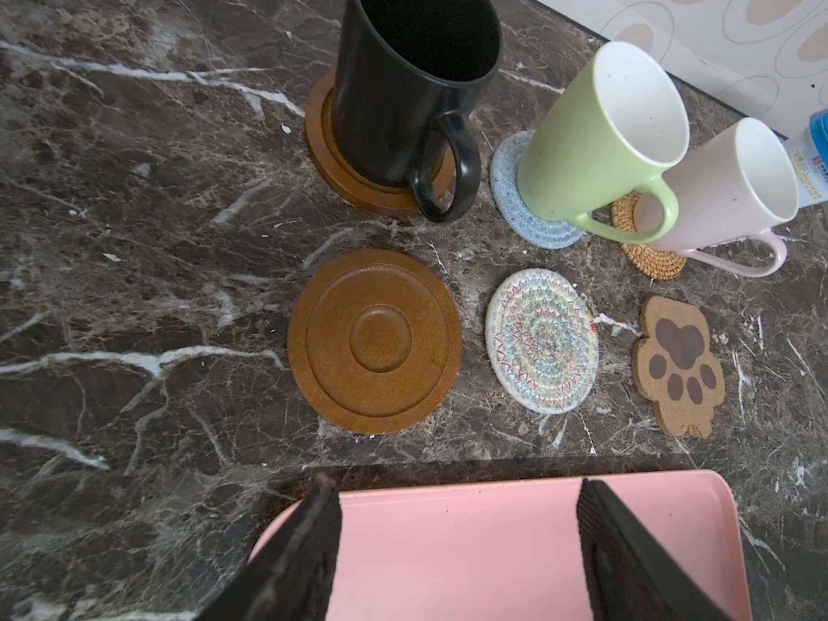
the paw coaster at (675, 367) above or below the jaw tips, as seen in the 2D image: above
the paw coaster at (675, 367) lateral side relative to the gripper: right
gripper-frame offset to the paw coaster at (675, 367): right by 0.203 metres, down by 0.117 metres, forward by 0.210 metres
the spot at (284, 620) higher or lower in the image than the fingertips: lower
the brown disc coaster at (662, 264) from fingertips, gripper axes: right by 0.205 metres, down by 0.047 metres, forward by 0.275 metres
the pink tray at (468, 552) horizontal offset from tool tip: right by 0.007 metres
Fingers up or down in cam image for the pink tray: down
